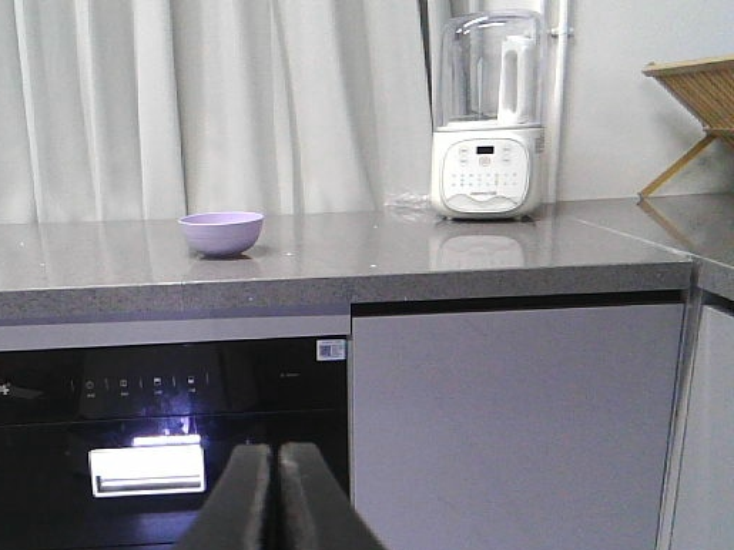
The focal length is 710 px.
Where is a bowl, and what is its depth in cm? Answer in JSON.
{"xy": [223, 234], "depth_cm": 104.6}
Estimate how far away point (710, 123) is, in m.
1.418
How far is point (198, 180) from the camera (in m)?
1.481
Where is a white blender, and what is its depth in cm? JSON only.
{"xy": [488, 128], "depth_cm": 122.7}
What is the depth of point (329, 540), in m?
0.075
